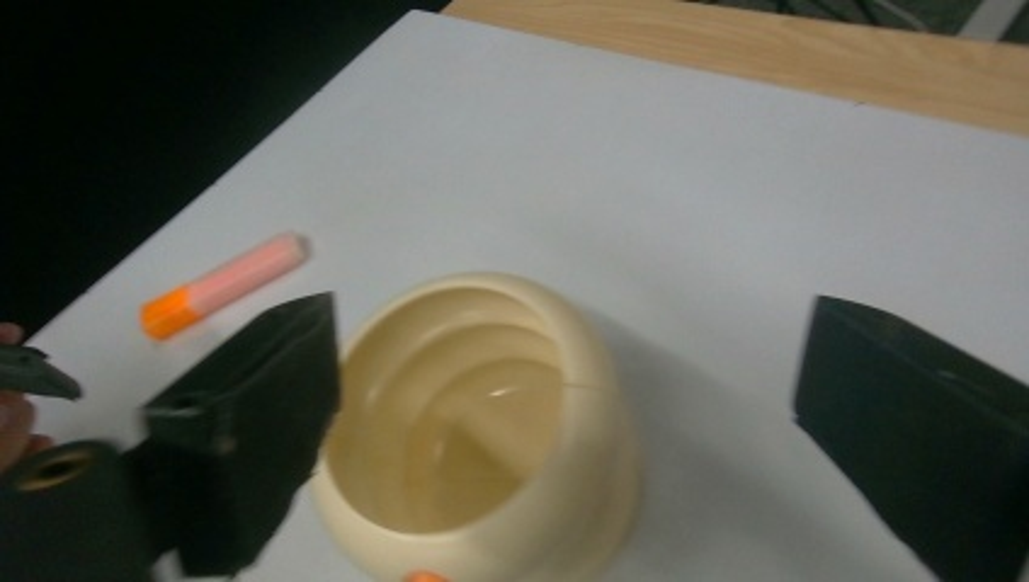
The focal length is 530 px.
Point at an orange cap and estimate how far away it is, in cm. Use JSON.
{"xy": [168, 316], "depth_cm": 34.4}
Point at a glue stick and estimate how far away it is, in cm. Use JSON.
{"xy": [195, 299], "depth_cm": 34.5}
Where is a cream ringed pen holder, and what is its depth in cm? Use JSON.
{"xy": [476, 478], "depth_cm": 23.2}
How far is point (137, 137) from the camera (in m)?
0.592
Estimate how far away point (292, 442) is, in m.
0.074
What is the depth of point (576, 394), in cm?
14.7
